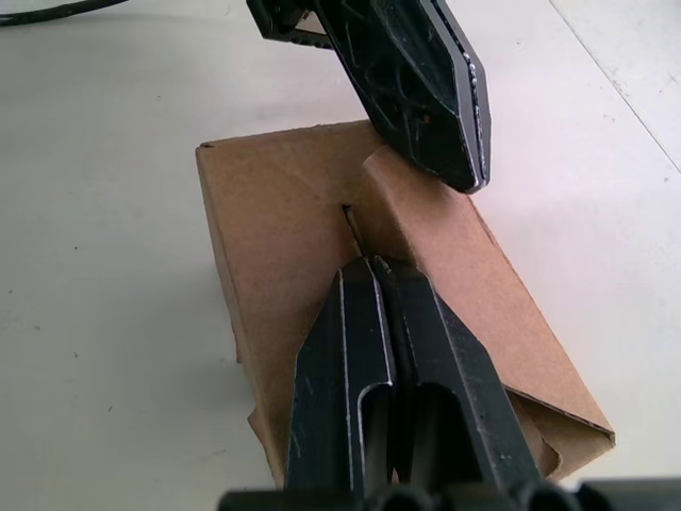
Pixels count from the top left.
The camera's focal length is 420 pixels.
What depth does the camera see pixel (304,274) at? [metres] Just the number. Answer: 0.099
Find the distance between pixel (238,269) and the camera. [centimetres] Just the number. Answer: 9.7
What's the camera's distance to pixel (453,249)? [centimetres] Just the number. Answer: 10.3
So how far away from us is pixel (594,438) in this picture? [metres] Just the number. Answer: 0.088
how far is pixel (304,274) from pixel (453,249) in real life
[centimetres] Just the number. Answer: 3.7
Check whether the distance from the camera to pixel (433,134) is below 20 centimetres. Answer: yes
